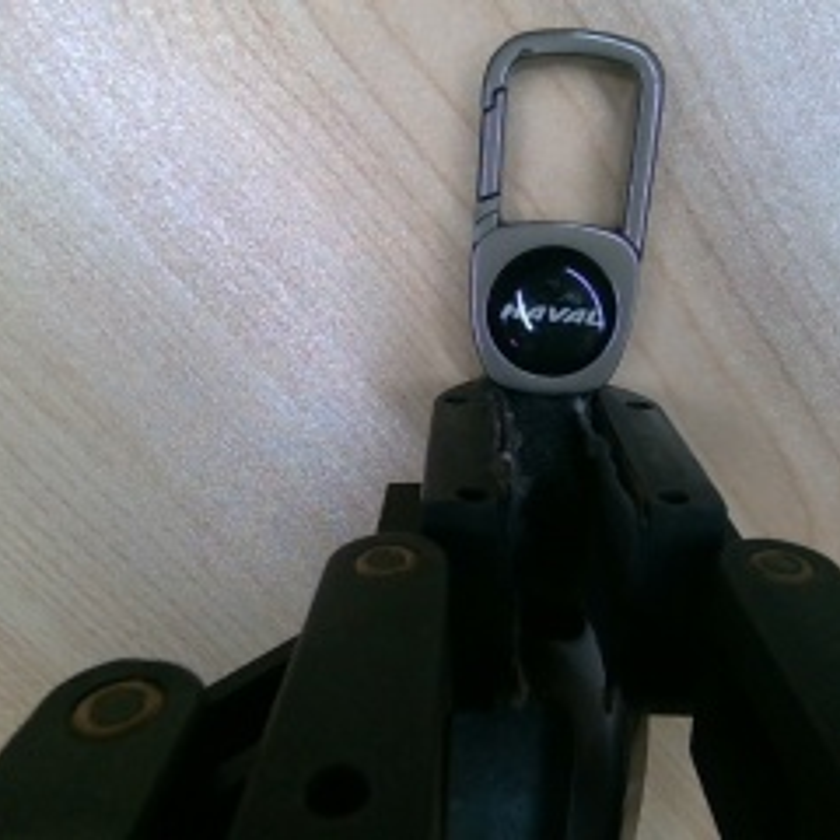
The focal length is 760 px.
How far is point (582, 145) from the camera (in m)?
0.094
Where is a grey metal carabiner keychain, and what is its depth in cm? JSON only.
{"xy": [554, 271], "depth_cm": 7.9}
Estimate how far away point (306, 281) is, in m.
0.100
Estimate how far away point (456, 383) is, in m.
0.103
